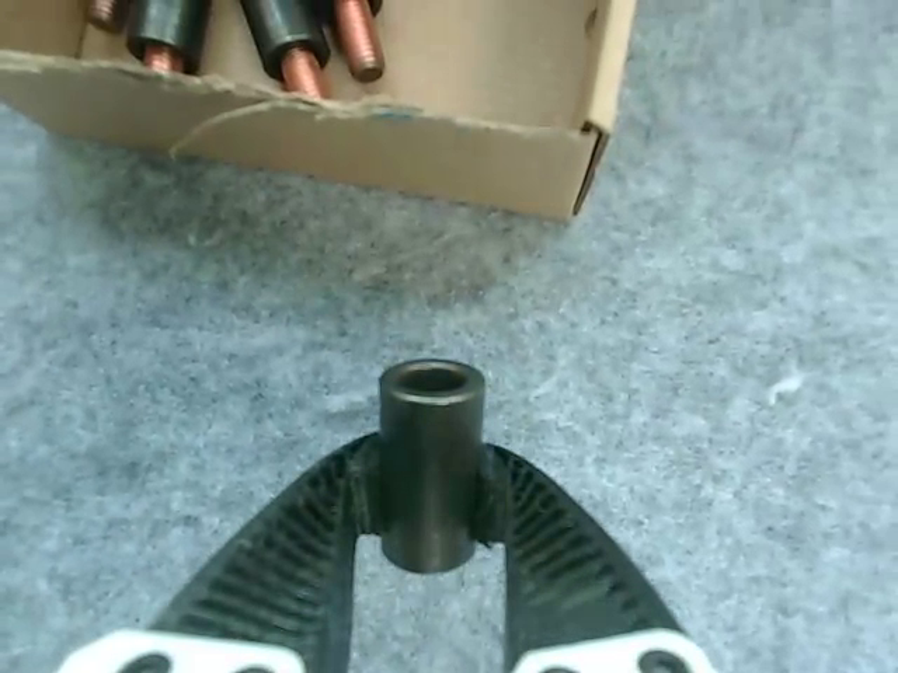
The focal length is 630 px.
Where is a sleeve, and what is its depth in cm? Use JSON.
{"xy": [431, 464], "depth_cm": 10.9}
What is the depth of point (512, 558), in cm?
9.5
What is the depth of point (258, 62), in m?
0.180
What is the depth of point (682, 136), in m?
0.171
